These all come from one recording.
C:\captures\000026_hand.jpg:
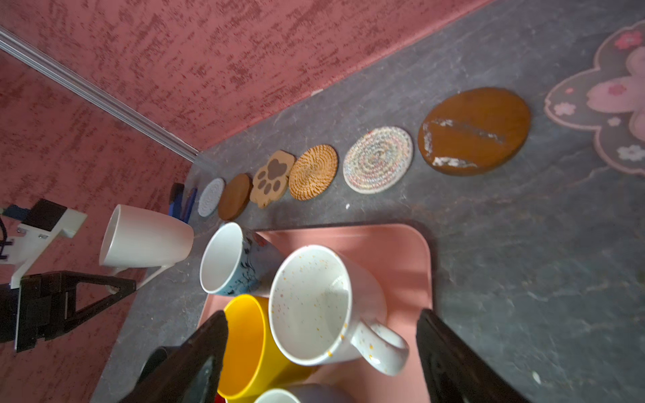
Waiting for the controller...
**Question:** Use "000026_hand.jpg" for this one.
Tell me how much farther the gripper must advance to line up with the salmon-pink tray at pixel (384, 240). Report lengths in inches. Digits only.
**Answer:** 6.3

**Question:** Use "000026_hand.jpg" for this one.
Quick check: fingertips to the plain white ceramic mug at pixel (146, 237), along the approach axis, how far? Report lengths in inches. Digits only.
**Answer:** 8.0

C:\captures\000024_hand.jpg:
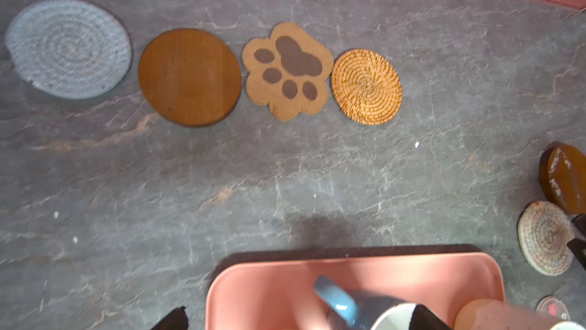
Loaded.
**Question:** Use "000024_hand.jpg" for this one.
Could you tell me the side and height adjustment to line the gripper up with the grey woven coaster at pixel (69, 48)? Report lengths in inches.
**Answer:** 9.4 left, 4.1 up

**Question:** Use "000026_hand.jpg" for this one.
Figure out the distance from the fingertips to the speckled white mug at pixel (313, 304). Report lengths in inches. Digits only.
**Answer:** 7.1

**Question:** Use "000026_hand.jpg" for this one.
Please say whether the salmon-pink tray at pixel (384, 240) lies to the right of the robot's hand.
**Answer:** Yes

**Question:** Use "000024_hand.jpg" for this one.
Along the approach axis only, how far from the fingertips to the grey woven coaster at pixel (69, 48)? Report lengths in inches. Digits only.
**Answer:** 8.6

